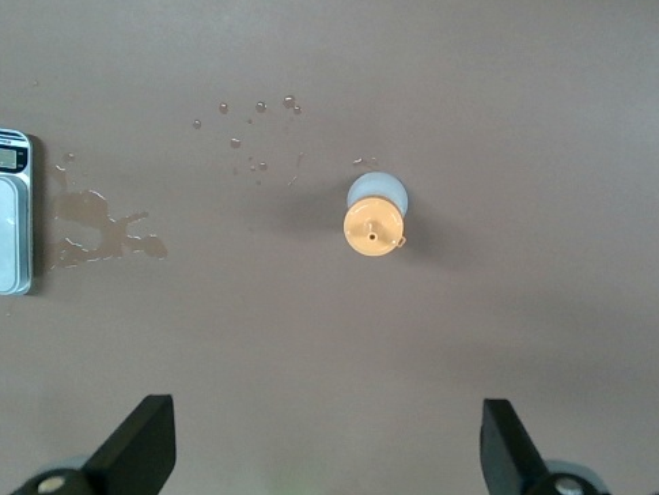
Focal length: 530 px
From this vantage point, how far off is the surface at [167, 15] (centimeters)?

59.8 centimeters.

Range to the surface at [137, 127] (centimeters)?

63.4 centimeters.

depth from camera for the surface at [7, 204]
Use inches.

25.2 inches.

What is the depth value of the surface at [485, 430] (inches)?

5.7 inches.

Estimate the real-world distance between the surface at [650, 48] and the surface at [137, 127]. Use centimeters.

59.1 centimeters.

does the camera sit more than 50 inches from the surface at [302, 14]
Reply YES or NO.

NO.

